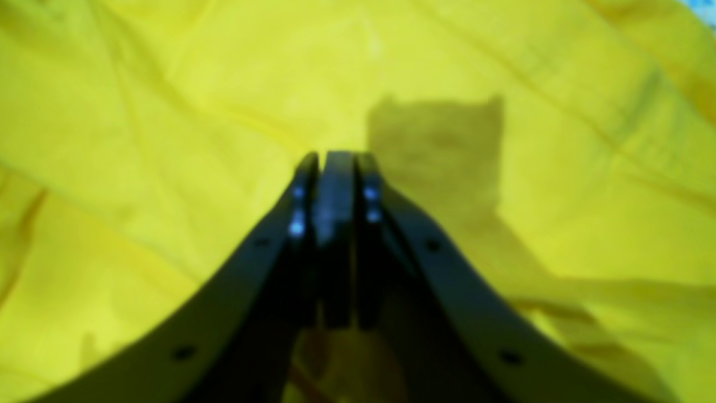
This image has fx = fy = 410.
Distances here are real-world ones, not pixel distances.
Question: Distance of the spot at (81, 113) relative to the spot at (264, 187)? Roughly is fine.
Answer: About 6 cm.

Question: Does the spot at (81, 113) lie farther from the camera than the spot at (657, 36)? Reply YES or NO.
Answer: NO.

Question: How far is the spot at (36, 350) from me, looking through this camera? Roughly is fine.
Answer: About 12 cm.

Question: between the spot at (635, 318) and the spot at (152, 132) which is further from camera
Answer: The spot at (635, 318).

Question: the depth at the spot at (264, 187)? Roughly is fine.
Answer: About 13 cm.

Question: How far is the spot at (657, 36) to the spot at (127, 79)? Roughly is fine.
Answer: About 17 cm.

